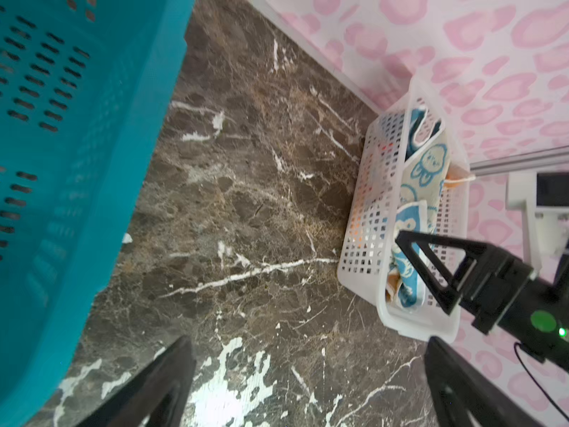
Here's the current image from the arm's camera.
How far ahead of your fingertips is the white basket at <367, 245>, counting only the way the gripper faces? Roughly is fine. 21 cm
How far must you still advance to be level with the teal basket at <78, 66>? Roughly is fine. 15 cm
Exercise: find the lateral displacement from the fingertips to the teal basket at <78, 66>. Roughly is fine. left 17 cm
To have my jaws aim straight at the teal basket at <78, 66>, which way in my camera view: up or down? up
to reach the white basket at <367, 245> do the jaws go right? yep
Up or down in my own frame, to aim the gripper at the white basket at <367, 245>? down
